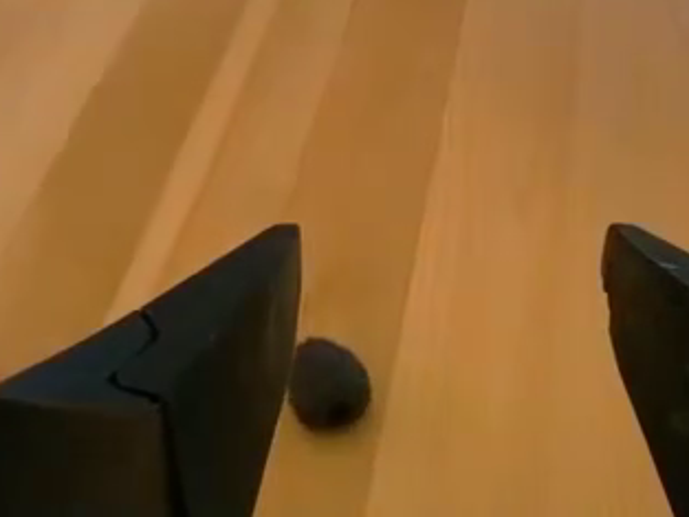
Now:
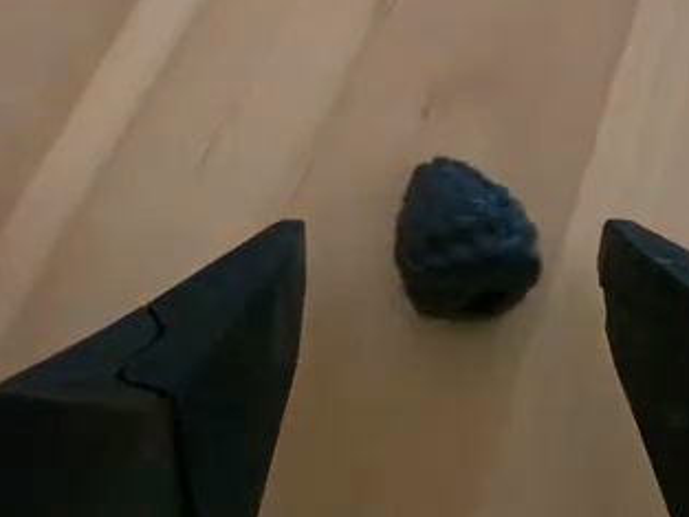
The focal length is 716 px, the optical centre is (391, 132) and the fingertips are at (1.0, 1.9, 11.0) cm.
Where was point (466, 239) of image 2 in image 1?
[324, 382]
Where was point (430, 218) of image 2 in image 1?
[307, 371]
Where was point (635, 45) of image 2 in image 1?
[422, 255]
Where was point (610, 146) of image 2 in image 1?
[413, 319]
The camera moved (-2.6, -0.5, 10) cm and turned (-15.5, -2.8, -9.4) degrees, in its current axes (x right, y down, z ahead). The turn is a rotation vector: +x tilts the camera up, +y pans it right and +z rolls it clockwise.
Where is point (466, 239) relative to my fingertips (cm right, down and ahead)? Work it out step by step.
Same point in image 1: (324, 382)
Lens distortion: small
Corrected for the turn = (324, 382) rotated by (15.5, 2.8, 9.4) degrees = (339, 169)
Shift in x = 339 - 466 = -127 px
Pixels from centre = 339 - 391 = -52 px
Depth = (focal length × move right - pixels from centre × move ahead) / shift = (716 × (-2.6) - (-52) × 10) / (-127) = (-1861.6 - (-520)) / (-127) = -1341.6 / (-127) = 10.6 cm
Right of the camera = (x - centre x) × depth / focal length = (466 - 391) × 10.6 / 716 = 1.1 cm
Down from the camera = (y - centre y) × depth / focal length = (239 - 132) × 10.6 / 716 = 1.6 cm
From the fingertips = (right, down, depth) - fingertips = (1.1, 1.6, 10.6) - (1.0, 1.9, 11.0) = (0.1, -0.3, -0.4) cm
Between the fingers? yes
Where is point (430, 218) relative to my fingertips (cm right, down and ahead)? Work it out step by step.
Same point in image 1: (307, 371)
Lens distortion: small
Corrected for the turn = (307, 371) rotated by (15.5, 2.8, 9.4) degrees = (325, 156)
Shift in x = 325 - 430 = -105 px
Pixels from centre = 325 - 391 = -66 px
Depth = (focal length × move right - pixels from centre × move ahead) / shift = (716 × (-2.6) - (-66) × 10) / (-105) = (-1861.6 - (-660)) / (-105) = -1201.6 / (-105) = 11.4 cm
Right of the camera = (x - centre x) × depth / focal length = (430 - 391) × 11.4 / 716 = 0.6 cm
Down from the camera = (y - centre y) × depth / focal length = (218 - 132) × 11.4 / 716 = 1.4 cm
From the fingertips = (right, down, depth) - fingertips = (0.6, 1.4, 11.4) - (1.0, 1.9, 11.0) = (-0.4, -0.5, 0.4) cm
Between the fingers? maybe
